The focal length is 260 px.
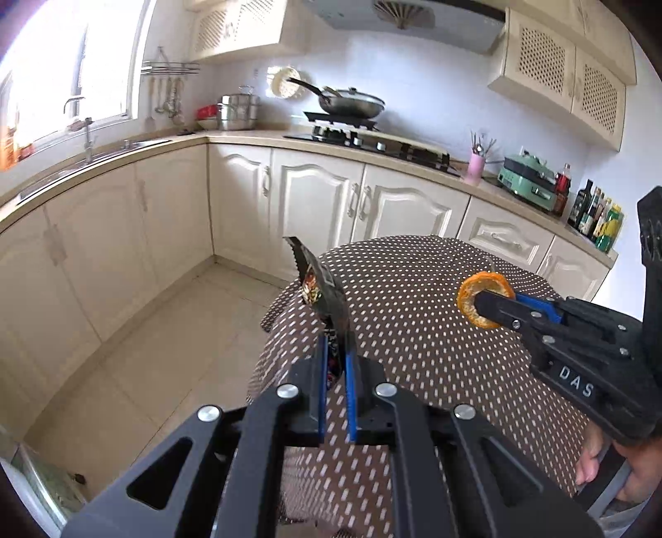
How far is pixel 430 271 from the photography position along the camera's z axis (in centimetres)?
39.5

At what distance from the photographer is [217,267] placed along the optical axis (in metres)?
1.464

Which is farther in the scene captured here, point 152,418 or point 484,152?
point 484,152

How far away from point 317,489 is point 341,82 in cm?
165.7

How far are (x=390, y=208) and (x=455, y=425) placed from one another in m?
0.948

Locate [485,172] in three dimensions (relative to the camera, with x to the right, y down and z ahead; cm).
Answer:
(84.7, -57.7, 114.4)

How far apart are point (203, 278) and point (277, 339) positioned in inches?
50.76

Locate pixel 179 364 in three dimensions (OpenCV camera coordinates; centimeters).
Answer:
(-64.8, 37.1, 89.0)

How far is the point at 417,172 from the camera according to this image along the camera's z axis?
2.703ft

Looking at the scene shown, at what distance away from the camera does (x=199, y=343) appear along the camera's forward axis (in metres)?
1.001

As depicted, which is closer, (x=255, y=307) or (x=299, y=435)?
(x=299, y=435)

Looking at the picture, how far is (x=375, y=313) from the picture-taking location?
0.298 metres

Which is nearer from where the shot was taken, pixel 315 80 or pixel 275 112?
pixel 315 80

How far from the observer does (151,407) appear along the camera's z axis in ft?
2.284

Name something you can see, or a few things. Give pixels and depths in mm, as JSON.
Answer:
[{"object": "crinkly dark snack wrapper", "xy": [319, 290], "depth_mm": 111}]

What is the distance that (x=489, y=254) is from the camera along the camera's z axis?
0.497 metres

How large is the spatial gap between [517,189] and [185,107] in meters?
2.004

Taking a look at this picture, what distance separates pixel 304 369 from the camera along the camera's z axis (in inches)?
3.55
